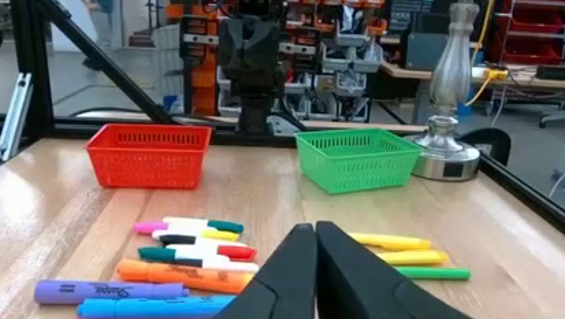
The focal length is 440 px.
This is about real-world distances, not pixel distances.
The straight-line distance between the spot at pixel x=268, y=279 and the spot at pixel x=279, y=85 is 67.5 cm.
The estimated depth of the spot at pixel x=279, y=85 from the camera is 73.3 cm.
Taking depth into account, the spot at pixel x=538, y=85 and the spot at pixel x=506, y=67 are 21.1 cm apart.
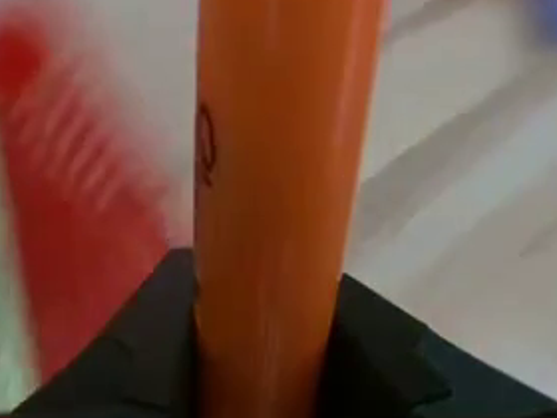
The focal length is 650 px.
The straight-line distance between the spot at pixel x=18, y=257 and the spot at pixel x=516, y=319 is 23.1 cm.
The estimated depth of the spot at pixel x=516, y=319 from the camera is 32.7 cm.
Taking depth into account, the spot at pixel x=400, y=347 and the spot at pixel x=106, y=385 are 3.2 cm apart.
